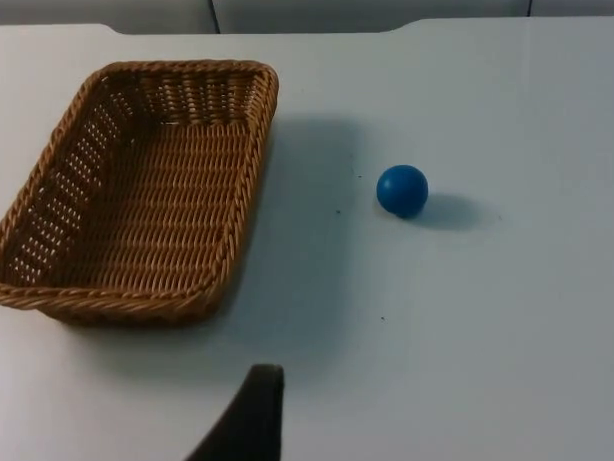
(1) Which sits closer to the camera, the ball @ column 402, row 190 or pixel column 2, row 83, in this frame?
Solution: The ball @ column 402, row 190 is the nearer one.
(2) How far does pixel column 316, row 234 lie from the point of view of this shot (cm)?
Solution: Pixel column 316, row 234 sits about 51.8cm away.
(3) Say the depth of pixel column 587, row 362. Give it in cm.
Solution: Maybe 41.3cm.
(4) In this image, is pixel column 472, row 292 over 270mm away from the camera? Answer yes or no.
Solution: yes
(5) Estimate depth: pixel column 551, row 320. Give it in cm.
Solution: Roughly 43.8cm from the viewpoint.
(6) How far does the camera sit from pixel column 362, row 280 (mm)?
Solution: Around 480mm.
